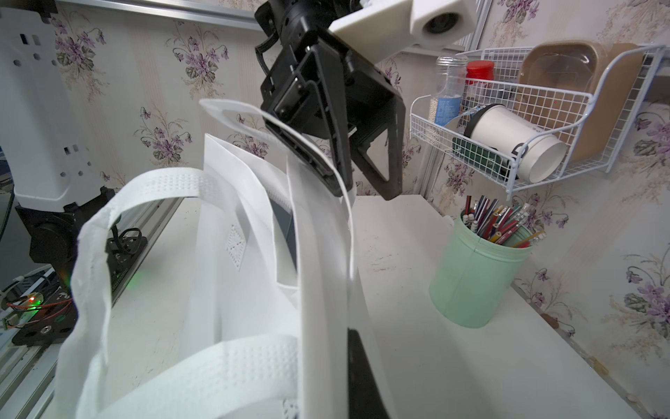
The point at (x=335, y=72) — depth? Around 14.3 centimeters.
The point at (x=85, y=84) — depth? Around 51.2 centimeters.
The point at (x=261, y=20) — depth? Around 21.8 centimeters.
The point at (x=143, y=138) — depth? Around 58.4 centimeters.
